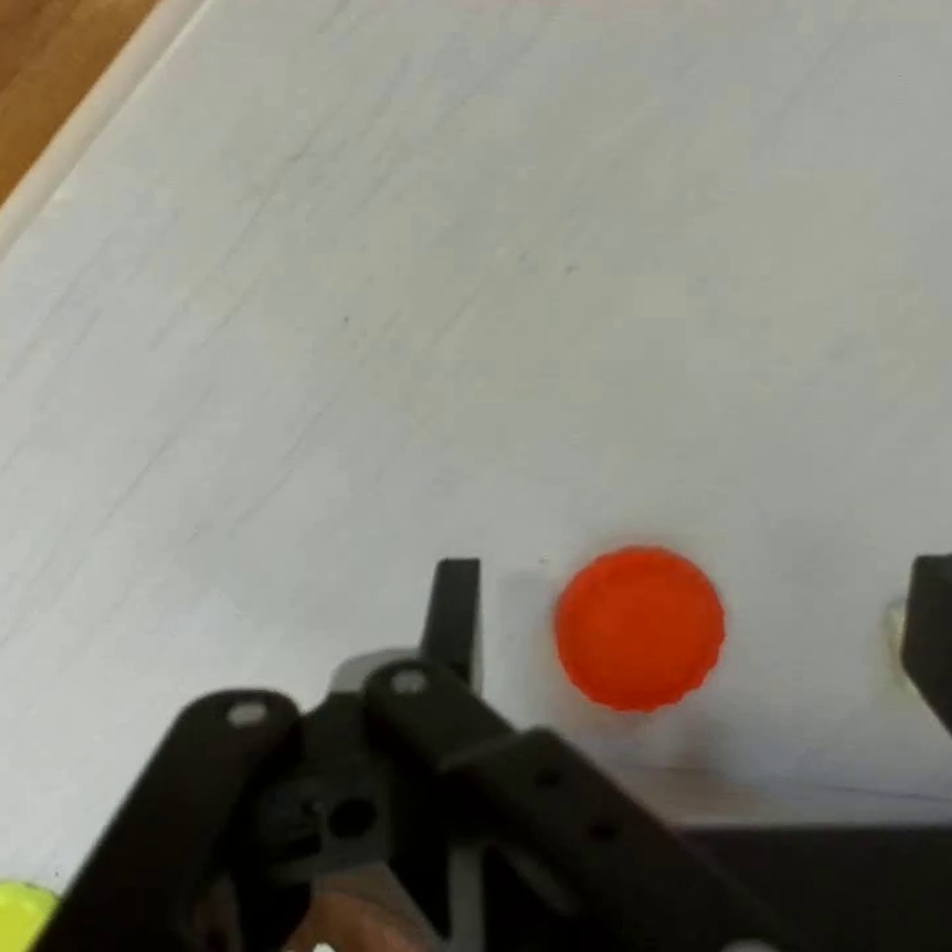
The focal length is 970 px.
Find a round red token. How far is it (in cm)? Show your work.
Location: (637, 616)
Opposite edges: (558, 655), (720, 601)
Apparent span = √((720 - 558)² + (655 - 601)²) = 171 px
True span ≈ 3.2 cm
Depth = focal length · true span / apparent span = 970 · 3.2 / 171 = 18.2 cm
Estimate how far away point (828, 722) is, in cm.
19.8
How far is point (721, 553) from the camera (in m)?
0.18
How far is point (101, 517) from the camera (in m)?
0.17
